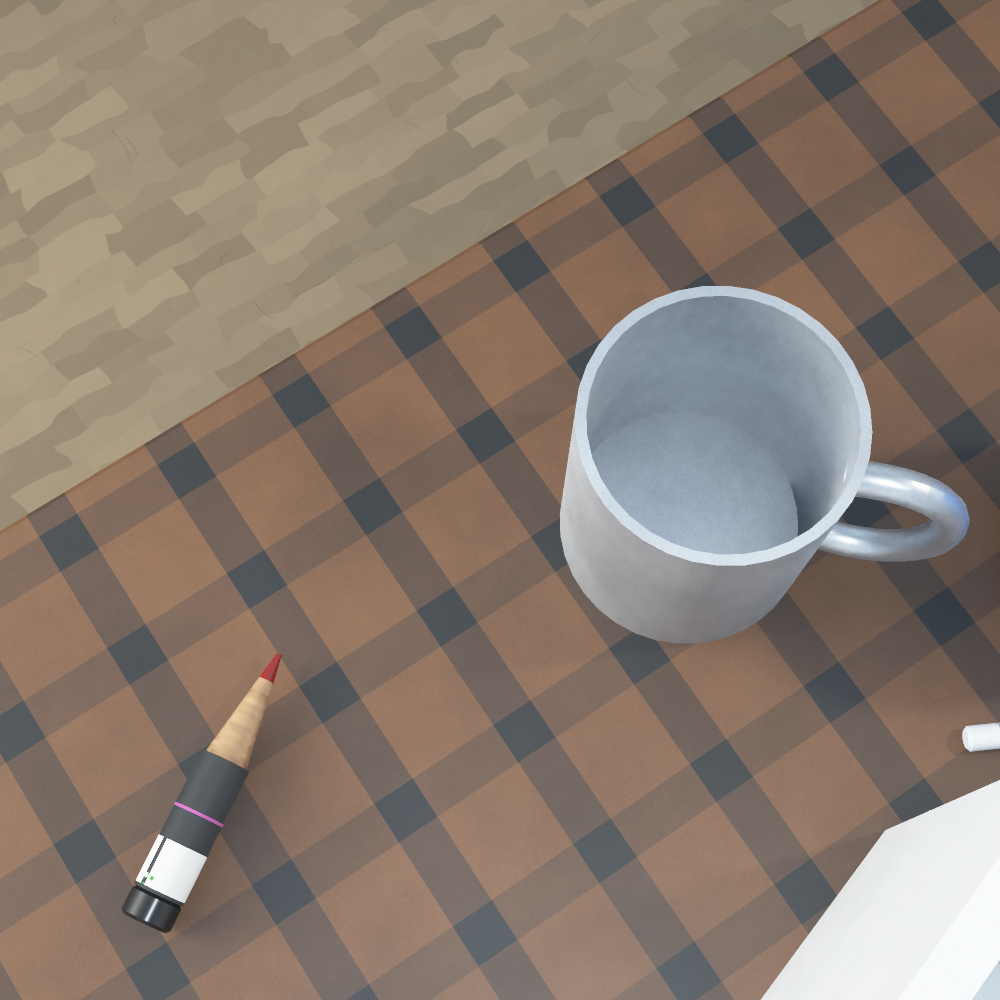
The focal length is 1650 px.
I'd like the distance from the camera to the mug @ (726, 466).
about 52.5 centimeters
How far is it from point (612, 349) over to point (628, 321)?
about 0.9 centimeters
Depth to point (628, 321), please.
about 44.1 centimeters
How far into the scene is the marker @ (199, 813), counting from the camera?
about 48.1 centimeters
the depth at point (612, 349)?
about 44.3 centimeters
